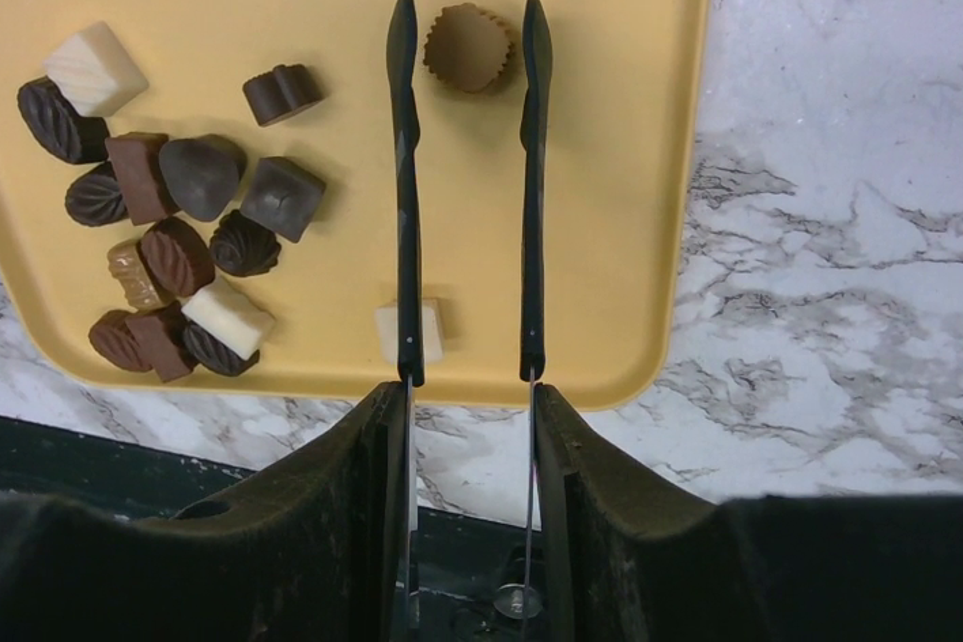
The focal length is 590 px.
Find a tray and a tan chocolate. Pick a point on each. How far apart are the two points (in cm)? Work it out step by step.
Tray: pixel (619, 193), depth ~ 23.2 cm
Tan chocolate: pixel (467, 52), depth ~ 19.9 cm
Difference in the image plane ~ 7.2 cm
Depth difference = 23.2 - 19.9 = 3.3 cm
Total distance = sqrt(difference in the image plane**2 + depth difference**2) = sqrt(7.2**2 + 3.3**2) = 7.9 cm
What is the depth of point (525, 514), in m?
0.324
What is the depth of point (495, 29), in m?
0.195
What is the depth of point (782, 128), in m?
0.218
